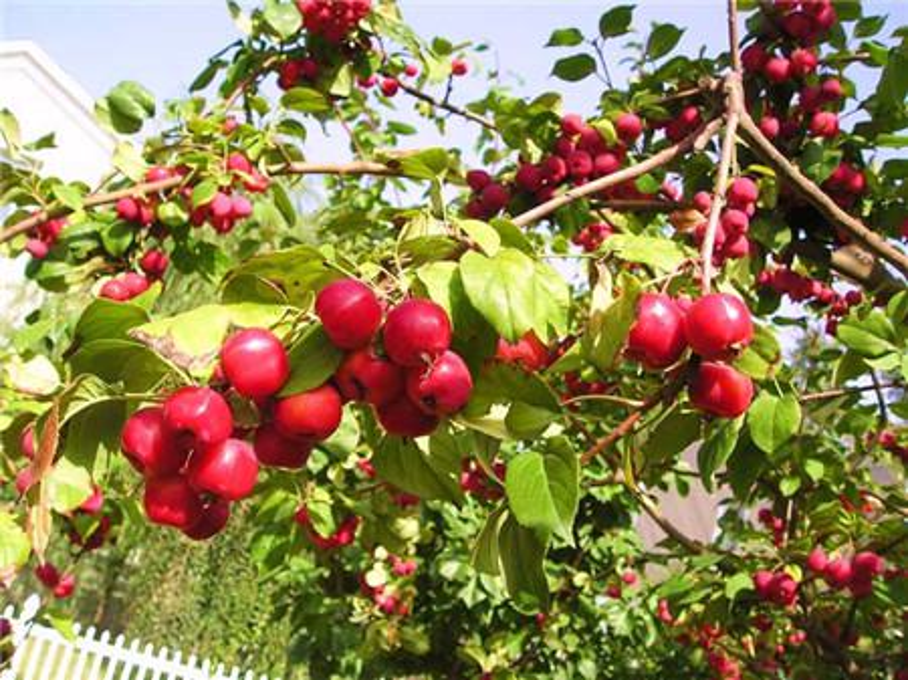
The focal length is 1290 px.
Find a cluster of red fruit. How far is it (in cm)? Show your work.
Position in the image: (295, 420)
Opposite edges: (146, 481), (448, 331)
Span in pixels = sqrt((448 - 146)^2 + (481 - 331)^2) = 337 px
True span: about 14.8 cm
Distance from the camera = focal length * true span / span in pixels = 1290 * 14.8 / 337 = 56.7 cm
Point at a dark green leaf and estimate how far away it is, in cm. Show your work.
Position in the image: (545, 489)
Opposite edges: (545, 531), (549, 440)
Span in pixels = sqrt((549 - 545)^2 + (531 - 440)^2) = 91 px
True span: about 4.2 cm
Distance from the camera = focal length * true span / span in pixels = 1290 * 4.2 / 91 = 59.5 cm
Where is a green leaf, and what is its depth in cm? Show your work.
Position in the image: (202, 331)
Opposite edges: (148, 346), (289, 309)
Span in pixels = sqrt((289 - 148)^2 + (346 - 309)^2) = 146 px
True span: about 6.4 cm
Distance from the camera = focal length * true span / span in pixels = 1290 * 6.4 / 146 = 56.5 cm
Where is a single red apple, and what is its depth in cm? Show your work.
Position in the image: (309, 412)
Opposite edges: (275, 420), (342, 406)
Span in pixels = sqrt((342 - 275)^2 + (420 - 406)^2) = 68 px
True span: about 3.0 cm
Distance from the camera = focal length * true span / span in pixels = 1290 * 3.0 / 68 = 56.9 cm
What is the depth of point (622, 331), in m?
0.624
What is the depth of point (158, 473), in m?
0.582
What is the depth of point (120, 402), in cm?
60.0
